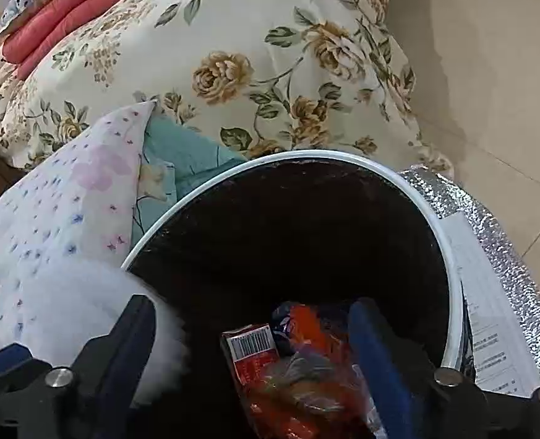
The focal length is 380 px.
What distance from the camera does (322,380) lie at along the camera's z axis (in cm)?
21.5

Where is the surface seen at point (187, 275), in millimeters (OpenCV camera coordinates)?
(-57, 39, 256)

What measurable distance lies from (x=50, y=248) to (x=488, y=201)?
686 millimetres

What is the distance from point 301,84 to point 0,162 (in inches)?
50.20

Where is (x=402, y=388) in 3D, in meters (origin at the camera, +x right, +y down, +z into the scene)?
(0.030, 0.038, 0.077)

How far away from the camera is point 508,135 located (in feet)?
2.263

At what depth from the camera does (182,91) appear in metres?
0.824

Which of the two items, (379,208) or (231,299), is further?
(231,299)

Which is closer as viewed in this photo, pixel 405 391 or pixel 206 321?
pixel 405 391

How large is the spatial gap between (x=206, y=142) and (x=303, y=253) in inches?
10.32

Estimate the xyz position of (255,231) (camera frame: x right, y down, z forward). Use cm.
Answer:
(-1.0, 0.8, 25.7)

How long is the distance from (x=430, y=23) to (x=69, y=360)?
4.315ft

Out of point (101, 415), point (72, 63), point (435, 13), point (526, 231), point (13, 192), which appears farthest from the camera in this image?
point (435, 13)

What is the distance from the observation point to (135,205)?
312mm

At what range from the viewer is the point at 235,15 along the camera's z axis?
2.238 feet

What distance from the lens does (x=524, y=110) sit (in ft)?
2.315

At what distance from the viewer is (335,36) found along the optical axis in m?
0.635

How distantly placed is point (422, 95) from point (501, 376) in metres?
0.769

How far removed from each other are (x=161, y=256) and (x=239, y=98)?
2.044 ft

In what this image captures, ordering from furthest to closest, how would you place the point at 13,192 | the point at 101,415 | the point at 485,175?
the point at 485,175, the point at 13,192, the point at 101,415

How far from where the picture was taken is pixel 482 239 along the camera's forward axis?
387mm

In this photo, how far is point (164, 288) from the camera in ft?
0.803

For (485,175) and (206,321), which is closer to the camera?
(206,321)
